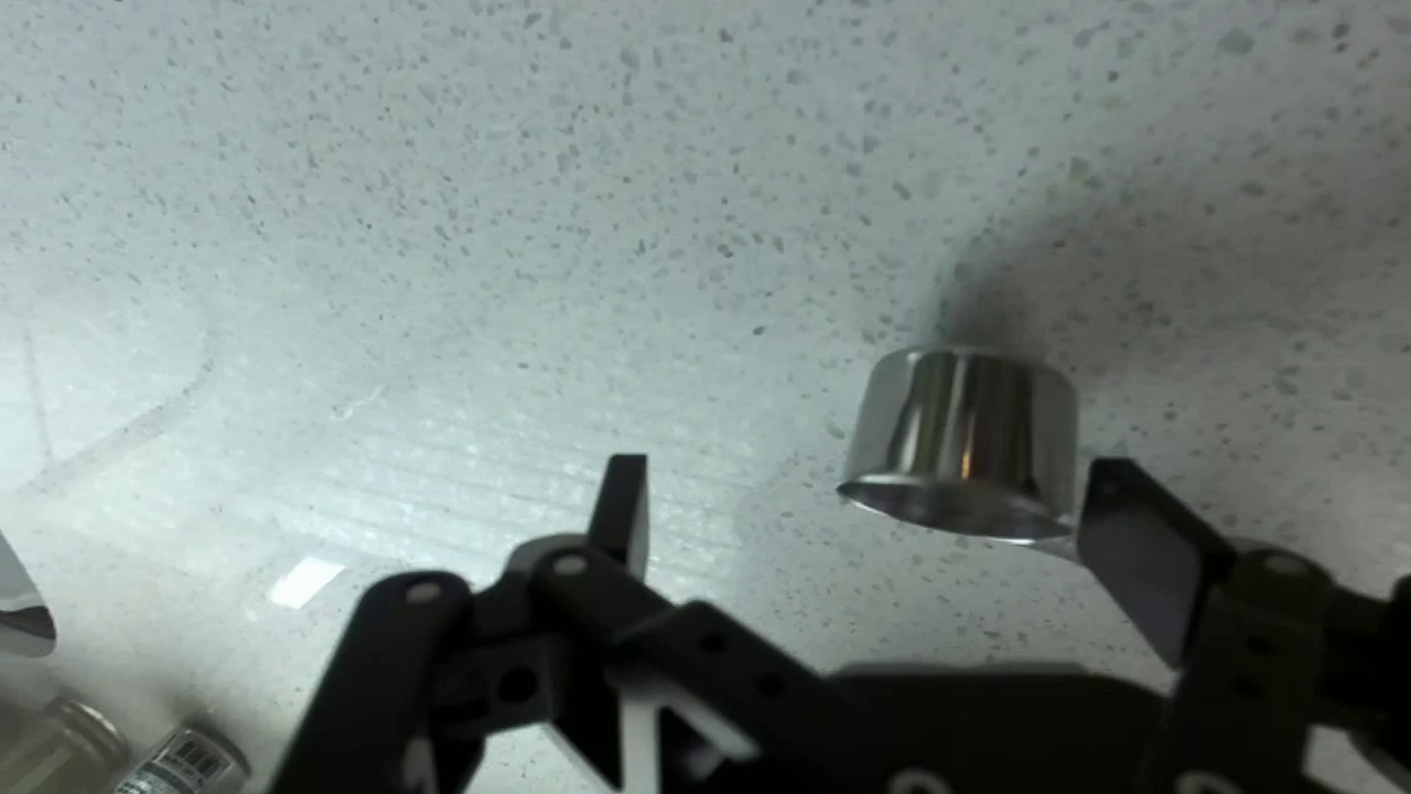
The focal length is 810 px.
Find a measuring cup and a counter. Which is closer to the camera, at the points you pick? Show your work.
Measuring cup: at (960, 440), depth ≈ 16.7 cm
Counter: at (440, 200), depth ≈ 23.7 cm
Comparison: 16.7 < 23.7
Closer to the camera: measuring cup
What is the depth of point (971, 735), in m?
0.086
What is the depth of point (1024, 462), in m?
0.166
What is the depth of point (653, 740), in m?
0.098
